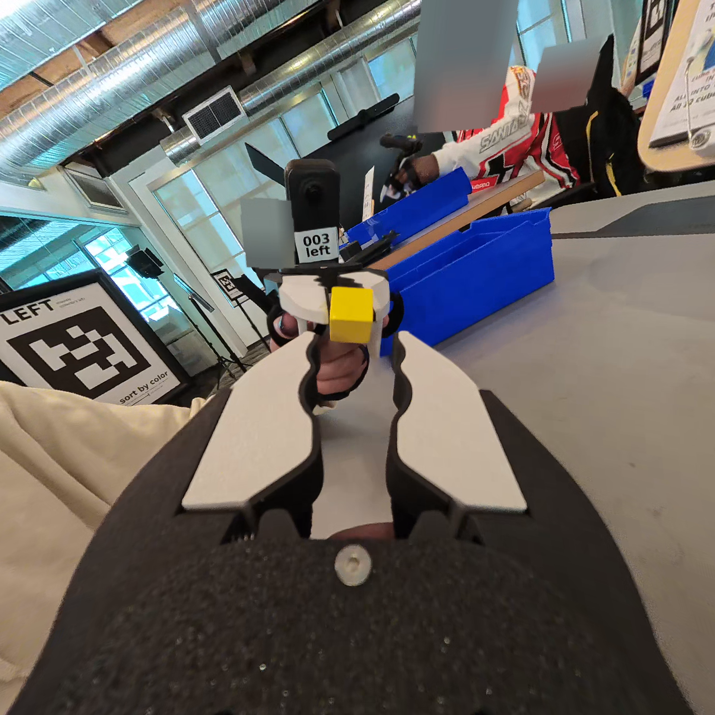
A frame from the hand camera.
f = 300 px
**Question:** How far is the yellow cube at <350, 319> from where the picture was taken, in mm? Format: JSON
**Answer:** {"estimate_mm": 143}

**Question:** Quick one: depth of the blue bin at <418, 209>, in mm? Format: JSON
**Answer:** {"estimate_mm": 872}

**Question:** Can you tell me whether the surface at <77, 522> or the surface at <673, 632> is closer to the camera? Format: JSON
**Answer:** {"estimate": "surface at <673, 632>"}

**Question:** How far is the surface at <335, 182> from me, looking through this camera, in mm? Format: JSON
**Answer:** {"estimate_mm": 244}

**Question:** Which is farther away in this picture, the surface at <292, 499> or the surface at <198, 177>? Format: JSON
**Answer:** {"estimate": "surface at <198, 177>"}

